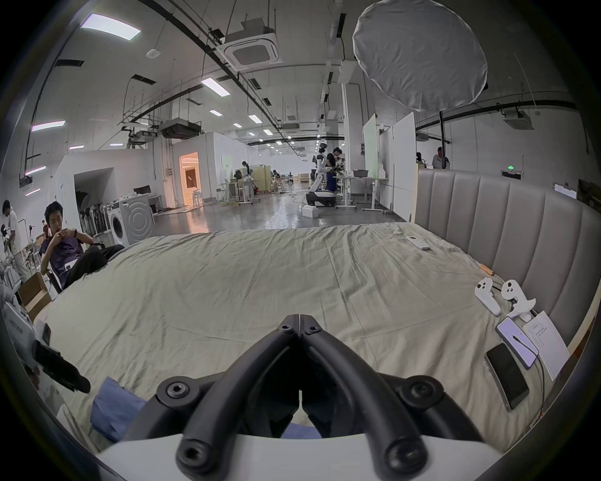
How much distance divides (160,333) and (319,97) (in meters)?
8.10

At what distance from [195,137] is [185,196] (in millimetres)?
2524

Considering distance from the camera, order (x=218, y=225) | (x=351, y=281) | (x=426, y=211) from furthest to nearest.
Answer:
(x=218, y=225)
(x=426, y=211)
(x=351, y=281)

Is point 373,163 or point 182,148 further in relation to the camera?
point 182,148

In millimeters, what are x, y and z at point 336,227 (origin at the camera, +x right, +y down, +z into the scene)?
(201, -75, 992)

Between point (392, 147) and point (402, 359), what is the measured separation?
3.67 m

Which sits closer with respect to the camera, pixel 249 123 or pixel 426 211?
pixel 426 211

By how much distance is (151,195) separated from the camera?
545.1cm

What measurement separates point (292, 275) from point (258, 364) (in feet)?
1.62

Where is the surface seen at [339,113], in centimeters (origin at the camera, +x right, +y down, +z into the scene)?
(155.6, -510.5, 587.2)

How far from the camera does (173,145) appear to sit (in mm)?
5634

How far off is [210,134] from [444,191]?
783.1 centimetres

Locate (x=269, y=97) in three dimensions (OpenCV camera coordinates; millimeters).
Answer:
(-1276, -5871, 5679)

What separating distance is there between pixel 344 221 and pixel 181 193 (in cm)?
690.7

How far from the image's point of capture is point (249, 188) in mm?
6236

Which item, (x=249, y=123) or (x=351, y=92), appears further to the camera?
(x=249, y=123)

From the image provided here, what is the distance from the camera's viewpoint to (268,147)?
22.306ft

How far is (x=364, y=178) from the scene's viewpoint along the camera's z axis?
3.50 meters

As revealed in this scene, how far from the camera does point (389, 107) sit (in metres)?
4.83

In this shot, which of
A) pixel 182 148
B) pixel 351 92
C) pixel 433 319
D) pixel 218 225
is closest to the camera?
pixel 433 319

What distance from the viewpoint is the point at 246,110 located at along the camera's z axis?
19.239 feet

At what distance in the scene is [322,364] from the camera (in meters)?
0.07

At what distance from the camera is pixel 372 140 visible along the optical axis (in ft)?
11.28
